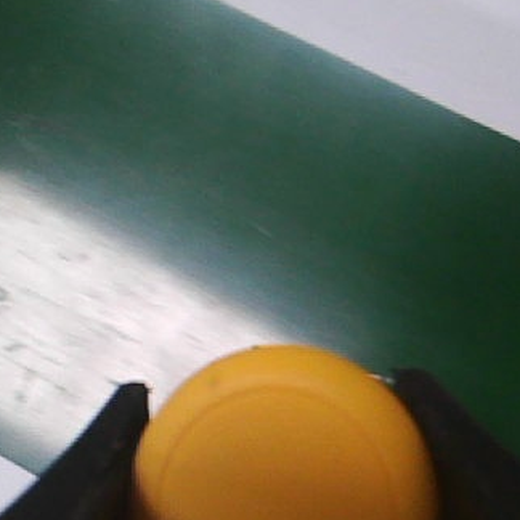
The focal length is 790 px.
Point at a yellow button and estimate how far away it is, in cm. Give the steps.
Location: (288, 503)
Opposite edges: (135, 487), (435, 487)
Apparent size = 435 − 135 = 300 px
Real size ≈ 3.5 cm
Distance = focal length × real size / apparent size = 790 × 3.5 / 300 = 9.2 cm
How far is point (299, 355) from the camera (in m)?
0.102
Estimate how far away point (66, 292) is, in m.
0.230
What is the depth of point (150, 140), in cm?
23.8
